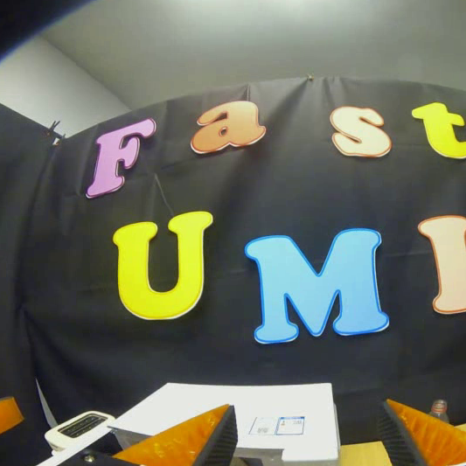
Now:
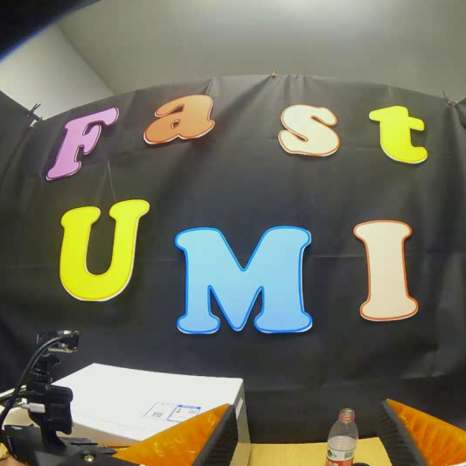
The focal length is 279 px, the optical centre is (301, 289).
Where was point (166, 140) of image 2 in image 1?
[217, 148]
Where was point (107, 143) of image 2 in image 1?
[149, 156]
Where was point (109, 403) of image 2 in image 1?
hidden
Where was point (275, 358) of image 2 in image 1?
[356, 359]
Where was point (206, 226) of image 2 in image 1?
[275, 233]
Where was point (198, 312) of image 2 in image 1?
[275, 321]
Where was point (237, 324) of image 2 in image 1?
[316, 330]
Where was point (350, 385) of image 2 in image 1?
[428, 378]
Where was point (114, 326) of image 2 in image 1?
[183, 343]
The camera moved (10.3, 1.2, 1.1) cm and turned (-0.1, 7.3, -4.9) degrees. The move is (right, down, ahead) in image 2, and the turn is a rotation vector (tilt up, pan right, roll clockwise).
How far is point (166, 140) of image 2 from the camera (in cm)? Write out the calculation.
Match in image 1: (217, 148)
Lens distortion: too large to triangulate
Depth by eye ~ 63.1 cm
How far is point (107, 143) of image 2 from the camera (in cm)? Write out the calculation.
Match in image 1: (149, 156)
Lens distortion: too large to triangulate
Depth by eye ~ 59.7 cm
